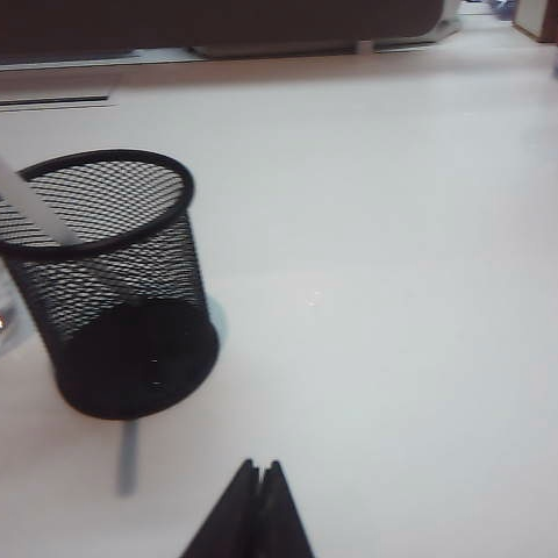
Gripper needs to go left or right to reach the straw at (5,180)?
left
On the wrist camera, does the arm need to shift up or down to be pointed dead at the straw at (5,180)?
up
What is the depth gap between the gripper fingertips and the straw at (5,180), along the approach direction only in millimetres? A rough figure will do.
75 millimeters
